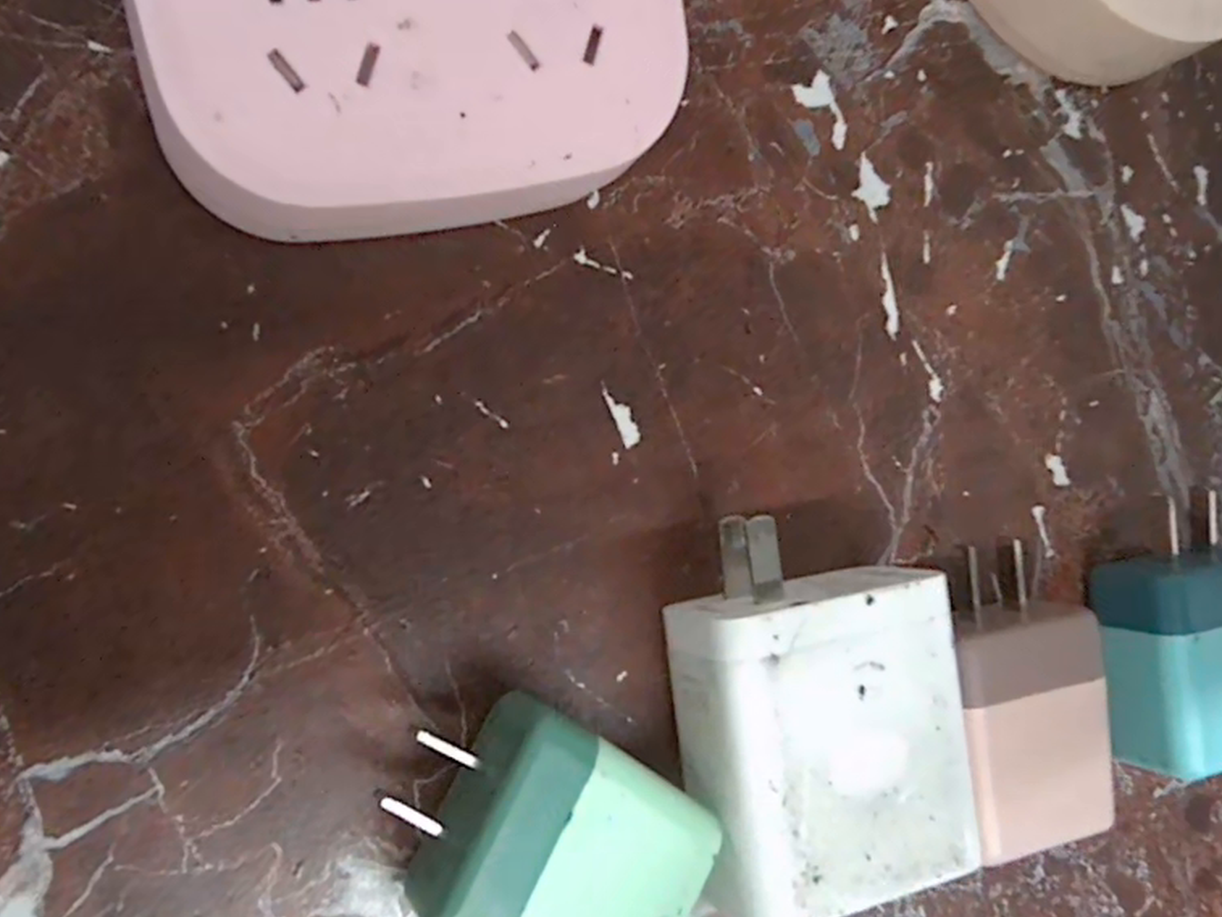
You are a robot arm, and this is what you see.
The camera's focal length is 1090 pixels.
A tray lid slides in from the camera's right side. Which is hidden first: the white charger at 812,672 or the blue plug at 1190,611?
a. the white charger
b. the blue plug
b.
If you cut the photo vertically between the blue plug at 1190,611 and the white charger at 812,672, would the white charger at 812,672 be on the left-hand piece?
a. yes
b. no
a.
